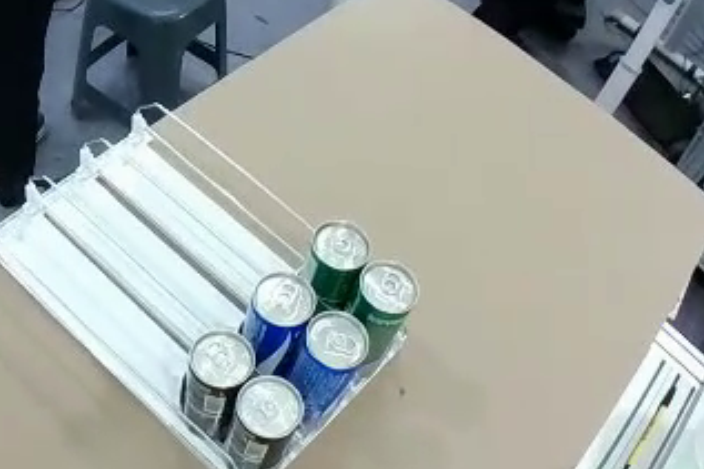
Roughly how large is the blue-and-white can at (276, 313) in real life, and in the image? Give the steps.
Real span ≈ 7.1 cm
Edge pixels: (256, 351), (298, 276)
Span in pixels = √((298 − 256)² + (351 − 276)²) = 86 px
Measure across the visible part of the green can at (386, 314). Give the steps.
Real span ≈ 4.4 cm
Edge pixels: (355, 299), (403, 323)
Span in pixels = √((403 − 355)² + (323 − 299)²) = 54 px
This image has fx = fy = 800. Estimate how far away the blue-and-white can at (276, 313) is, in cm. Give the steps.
Depth = focal length × real span ÷ span in pixels = 800 × 7.1 ÷ 86 = 66.0 cm
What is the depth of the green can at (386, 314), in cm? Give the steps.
Depth = focal length × real span ÷ span in pixels = 800 × 4.4 ÷ 54 = 65.2 cm
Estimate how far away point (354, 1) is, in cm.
105.9
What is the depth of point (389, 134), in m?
0.936
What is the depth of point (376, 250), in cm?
84.8
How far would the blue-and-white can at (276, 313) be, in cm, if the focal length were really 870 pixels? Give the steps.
Depth = focal length × real span ÷ span in pixels = 870 × 7.1 ÷ 86 = 71.8 cm
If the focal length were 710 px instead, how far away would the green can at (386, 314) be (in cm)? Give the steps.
Depth = focal length × real span ÷ span in pixels = 710 × 4.4 ÷ 54 = 57.9 cm
